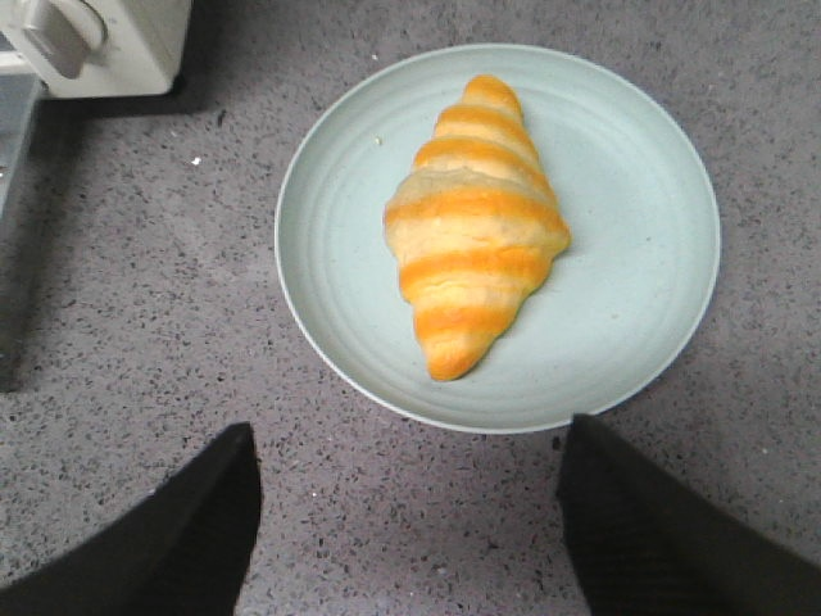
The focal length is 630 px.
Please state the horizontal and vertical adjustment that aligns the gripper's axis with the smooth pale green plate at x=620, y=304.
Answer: right by 9.7 centimetres, down by 3.7 centimetres
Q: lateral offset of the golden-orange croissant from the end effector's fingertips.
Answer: right by 2.8 centimetres
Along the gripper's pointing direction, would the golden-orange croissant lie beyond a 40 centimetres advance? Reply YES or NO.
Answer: NO
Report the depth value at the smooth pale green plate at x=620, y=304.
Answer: 29.4 centimetres
